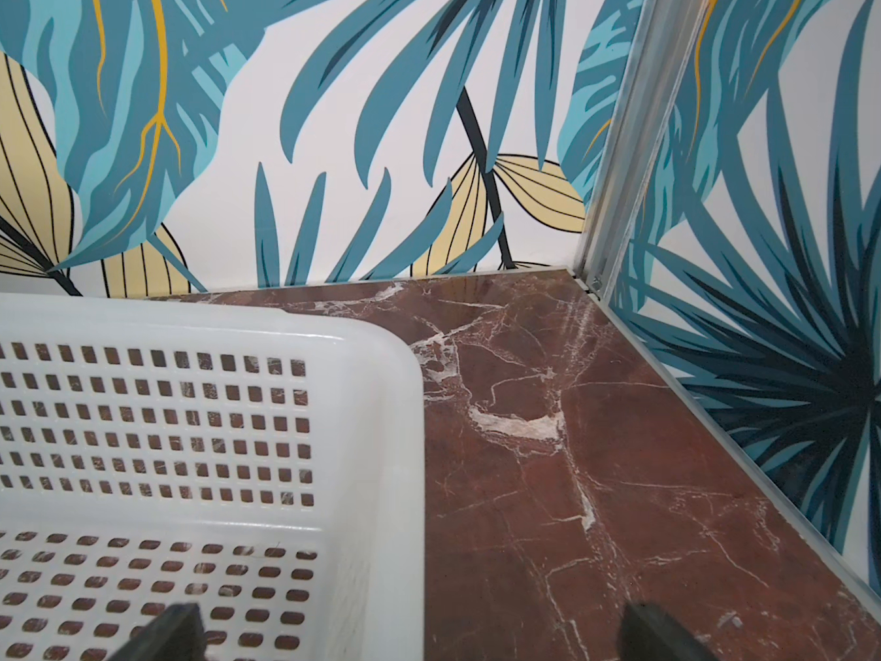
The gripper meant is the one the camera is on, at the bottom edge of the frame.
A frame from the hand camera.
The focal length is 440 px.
Input: Left or right: where is the white perforated basket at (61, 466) relative to the jaws?
Output: left
Input: How deep is the white perforated basket relative to the fingertips, in the gripper's pointing direction?
Output: about 4.2in
